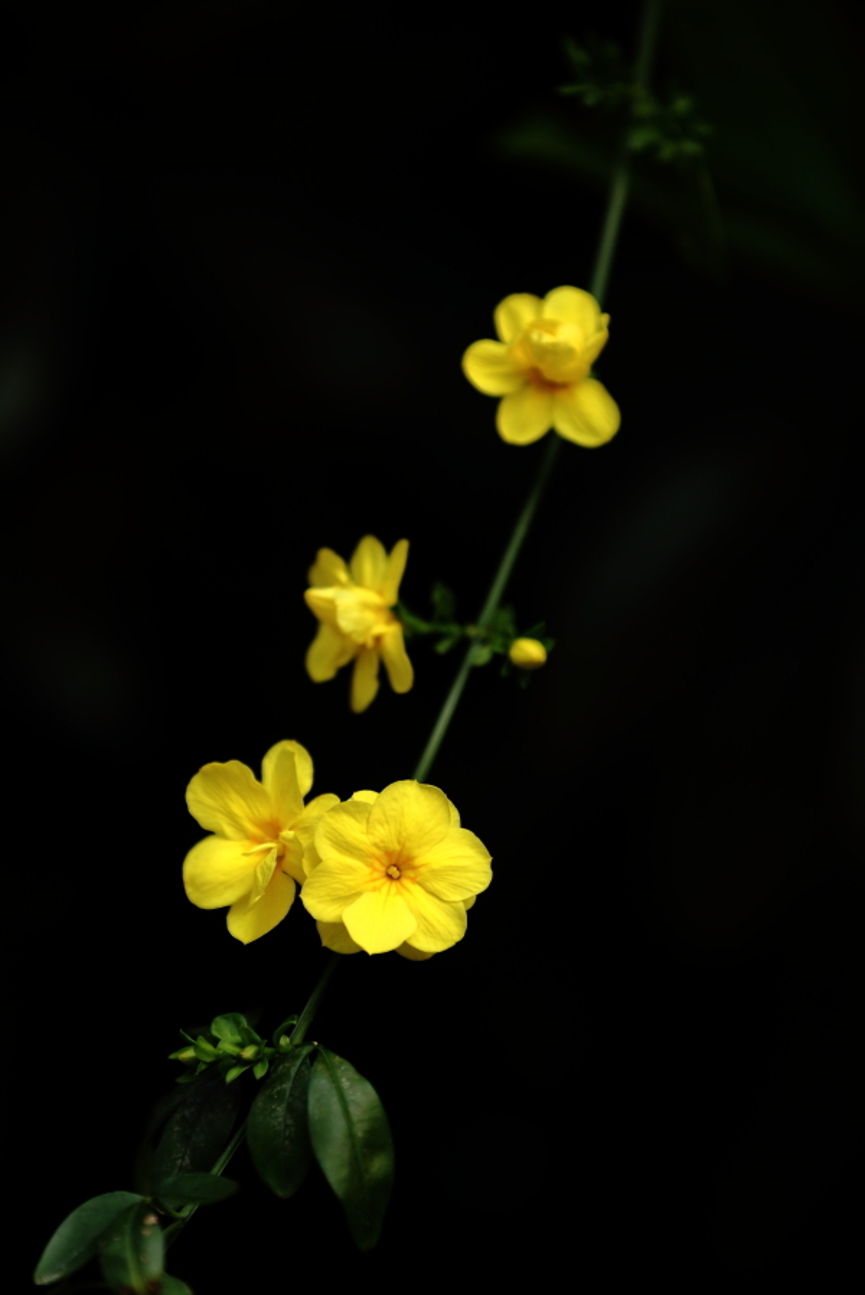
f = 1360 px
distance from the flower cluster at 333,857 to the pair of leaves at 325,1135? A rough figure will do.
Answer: 5 centimeters
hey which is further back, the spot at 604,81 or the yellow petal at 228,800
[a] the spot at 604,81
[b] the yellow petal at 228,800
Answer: [a]
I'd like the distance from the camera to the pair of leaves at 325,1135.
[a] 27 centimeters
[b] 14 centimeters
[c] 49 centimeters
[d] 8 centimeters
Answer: [a]
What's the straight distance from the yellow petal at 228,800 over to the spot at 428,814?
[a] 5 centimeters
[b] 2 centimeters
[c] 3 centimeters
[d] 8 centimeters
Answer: [a]
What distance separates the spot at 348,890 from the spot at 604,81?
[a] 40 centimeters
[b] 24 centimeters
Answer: [b]
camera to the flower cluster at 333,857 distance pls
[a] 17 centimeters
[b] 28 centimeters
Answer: [b]
